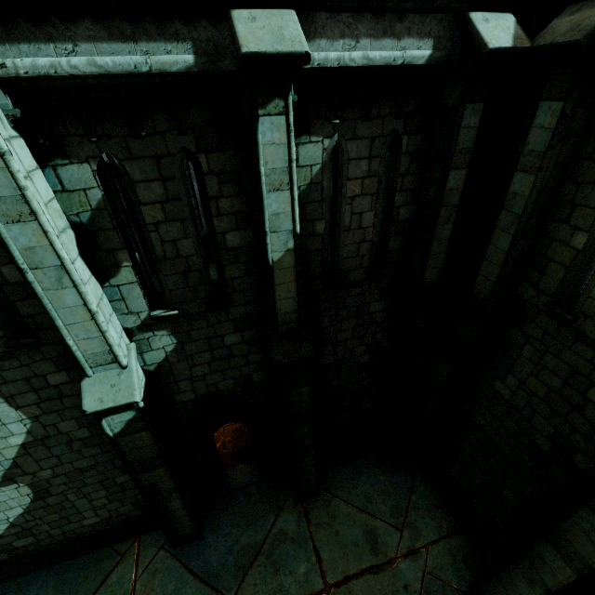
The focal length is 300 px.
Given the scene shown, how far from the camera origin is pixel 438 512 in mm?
7906

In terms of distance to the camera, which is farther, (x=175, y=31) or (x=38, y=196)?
(x=38, y=196)

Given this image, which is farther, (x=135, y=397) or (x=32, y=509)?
(x=32, y=509)

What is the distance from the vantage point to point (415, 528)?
25.1 feet

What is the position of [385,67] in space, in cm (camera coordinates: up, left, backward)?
(312, -119, -404)

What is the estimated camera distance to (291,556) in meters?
7.29

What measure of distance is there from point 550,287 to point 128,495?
10052 mm

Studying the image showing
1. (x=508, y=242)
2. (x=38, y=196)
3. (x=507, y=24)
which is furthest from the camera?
(x=508, y=242)

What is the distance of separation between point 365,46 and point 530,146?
2.83m

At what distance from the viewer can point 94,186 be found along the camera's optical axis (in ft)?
13.1

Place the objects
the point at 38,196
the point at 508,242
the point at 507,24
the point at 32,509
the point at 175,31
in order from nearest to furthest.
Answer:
the point at 175,31, the point at 38,196, the point at 507,24, the point at 508,242, the point at 32,509

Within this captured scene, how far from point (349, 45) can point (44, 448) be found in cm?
875

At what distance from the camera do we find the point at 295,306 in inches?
216

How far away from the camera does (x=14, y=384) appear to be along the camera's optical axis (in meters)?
5.16

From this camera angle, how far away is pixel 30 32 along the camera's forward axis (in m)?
2.96

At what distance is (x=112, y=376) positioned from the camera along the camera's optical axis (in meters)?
5.05

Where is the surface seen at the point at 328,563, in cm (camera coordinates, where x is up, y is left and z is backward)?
(-639, -75, -714)

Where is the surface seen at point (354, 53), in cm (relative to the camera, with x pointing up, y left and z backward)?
(315, -74, -383)

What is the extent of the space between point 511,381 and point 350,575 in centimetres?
580

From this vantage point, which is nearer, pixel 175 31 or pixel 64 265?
pixel 175 31

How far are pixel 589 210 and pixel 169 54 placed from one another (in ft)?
19.4

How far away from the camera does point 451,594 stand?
663 cm

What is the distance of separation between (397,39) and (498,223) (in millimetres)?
3287
